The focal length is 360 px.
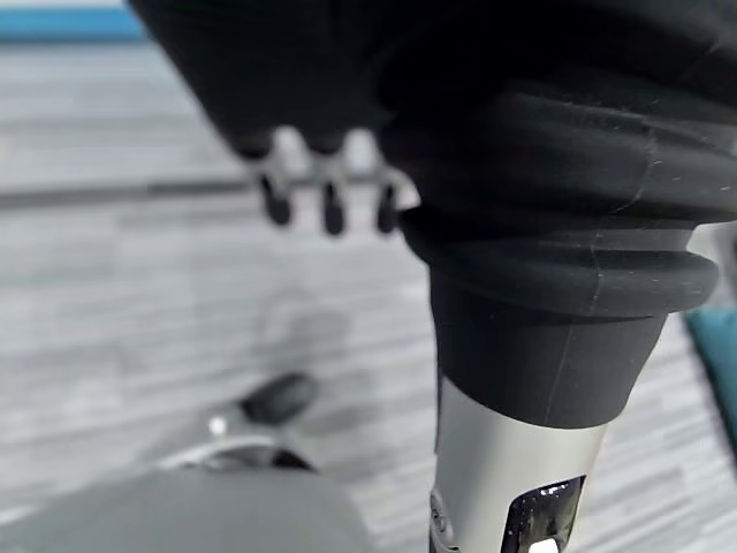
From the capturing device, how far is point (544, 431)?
10.3 centimetres

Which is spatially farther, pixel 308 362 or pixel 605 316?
pixel 308 362

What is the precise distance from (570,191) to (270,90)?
4.18 inches

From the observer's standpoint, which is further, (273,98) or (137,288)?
(137,288)

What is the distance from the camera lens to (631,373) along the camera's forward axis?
110 millimetres

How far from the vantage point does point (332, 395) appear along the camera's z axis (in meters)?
0.650

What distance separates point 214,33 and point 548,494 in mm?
173

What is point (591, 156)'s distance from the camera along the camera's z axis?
0.070 metres

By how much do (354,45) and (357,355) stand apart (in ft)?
1.973

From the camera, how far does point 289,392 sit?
2.054 ft

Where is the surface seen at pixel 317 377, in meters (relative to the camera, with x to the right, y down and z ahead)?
(-0.107, 0.145, 0.651)

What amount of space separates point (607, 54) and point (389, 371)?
63.4 centimetres

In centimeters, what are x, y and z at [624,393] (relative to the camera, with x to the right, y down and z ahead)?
(7.8, 3.0, 11.3)

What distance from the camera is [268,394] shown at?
0.614 metres

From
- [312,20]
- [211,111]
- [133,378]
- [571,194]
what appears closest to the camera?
[571,194]

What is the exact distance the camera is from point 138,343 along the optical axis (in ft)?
1.978

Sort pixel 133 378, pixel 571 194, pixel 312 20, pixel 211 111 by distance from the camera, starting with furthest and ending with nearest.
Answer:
pixel 133 378 → pixel 211 111 → pixel 312 20 → pixel 571 194

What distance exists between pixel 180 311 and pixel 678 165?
0.687m

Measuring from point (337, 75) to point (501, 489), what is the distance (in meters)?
0.143

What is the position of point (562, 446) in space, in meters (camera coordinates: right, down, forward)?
(0.054, 0.043, 0.105)

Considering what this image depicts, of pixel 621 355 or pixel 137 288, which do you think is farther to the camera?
pixel 137 288

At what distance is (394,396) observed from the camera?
680 mm

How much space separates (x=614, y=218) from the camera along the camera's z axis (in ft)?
0.252
